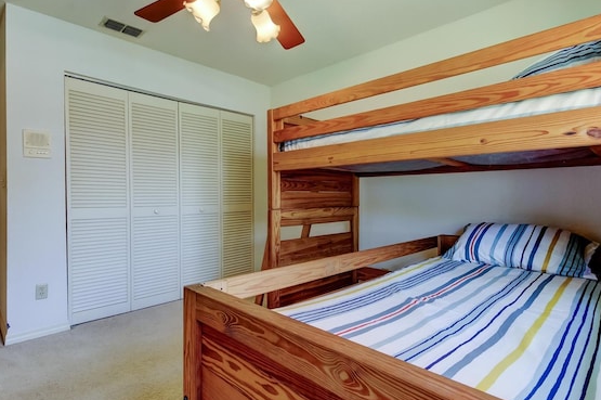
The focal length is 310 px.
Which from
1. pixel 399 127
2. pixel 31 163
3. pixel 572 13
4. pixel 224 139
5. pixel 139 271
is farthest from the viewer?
pixel 224 139

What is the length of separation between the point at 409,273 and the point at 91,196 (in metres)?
2.50

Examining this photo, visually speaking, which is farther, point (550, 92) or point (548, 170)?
point (548, 170)

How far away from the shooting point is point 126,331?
7.86 feet

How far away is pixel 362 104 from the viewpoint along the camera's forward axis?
2.87 m

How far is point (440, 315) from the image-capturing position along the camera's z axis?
1121 mm

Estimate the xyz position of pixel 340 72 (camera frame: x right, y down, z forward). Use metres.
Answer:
(0.41, -1.27, 3.02)

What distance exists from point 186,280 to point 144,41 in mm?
2203

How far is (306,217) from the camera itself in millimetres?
2140

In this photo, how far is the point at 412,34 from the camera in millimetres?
2468

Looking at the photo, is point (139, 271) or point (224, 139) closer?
point (139, 271)

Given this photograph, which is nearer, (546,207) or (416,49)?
(546,207)

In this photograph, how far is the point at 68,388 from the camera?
5.56ft

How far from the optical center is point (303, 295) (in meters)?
2.10

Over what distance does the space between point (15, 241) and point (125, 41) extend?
5.78 ft

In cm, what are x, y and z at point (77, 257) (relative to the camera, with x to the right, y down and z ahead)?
(-173, 45, 251)

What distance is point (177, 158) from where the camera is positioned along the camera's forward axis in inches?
119

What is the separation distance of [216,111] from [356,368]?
320cm

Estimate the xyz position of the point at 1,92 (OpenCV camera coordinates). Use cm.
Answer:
(-219, -79, 237)

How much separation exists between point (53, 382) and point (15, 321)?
31.0 inches

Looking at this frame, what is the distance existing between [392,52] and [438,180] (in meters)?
1.20

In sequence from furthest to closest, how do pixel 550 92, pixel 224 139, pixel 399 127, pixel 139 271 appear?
pixel 224 139, pixel 139 271, pixel 399 127, pixel 550 92

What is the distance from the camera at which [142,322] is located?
2.55m
